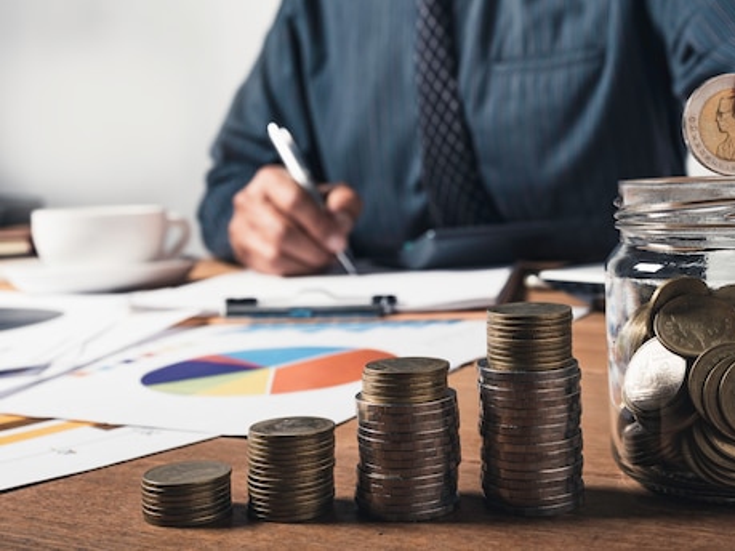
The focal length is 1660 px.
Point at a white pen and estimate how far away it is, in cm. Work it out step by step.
Position in the image: (301, 175)
Opposite edges: (271, 122), (356, 274)
Apparent span = √((356 − 271)² + (274 − 122)²) = 174 px
Real span ≈ 10.9 cm
Distance from the camera = focal length × real span ÷ apparent span = 1660 × 10.9 ÷ 174 = 104.0 cm
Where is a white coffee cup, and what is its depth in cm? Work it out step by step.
Position in the image: (108, 234)
Opposite edges: (32, 236), (189, 233)
Apparent span = √((189 − 32)² + (236 − 233)²) = 157 px
Real span ≈ 9.7 cm
Distance from the camera = focal length × real span ÷ apparent span = 1660 × 9.7 ÷ 157 = 102.6 cm
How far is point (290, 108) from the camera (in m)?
1.393
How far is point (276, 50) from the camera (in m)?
1.400
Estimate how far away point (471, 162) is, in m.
1.275
